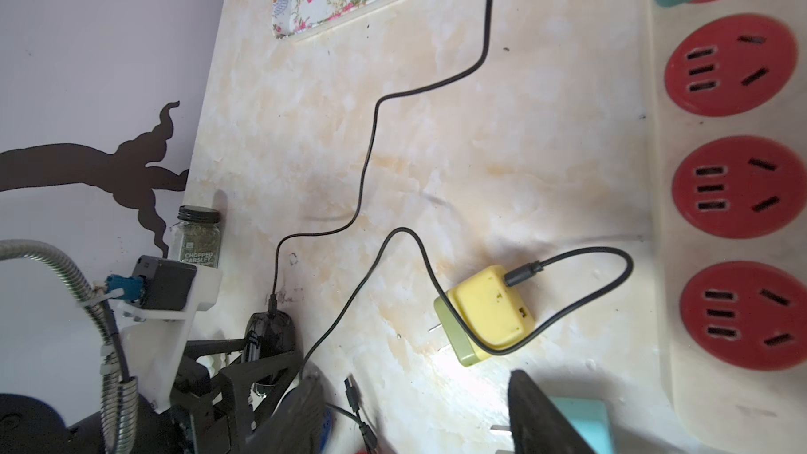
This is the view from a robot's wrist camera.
The horizontal offset in the image from the tool tip to the power strip located at (660,242) is 0.106 m right.
The distance from the camera to the power strip located at (660,242) is 0.130 m.
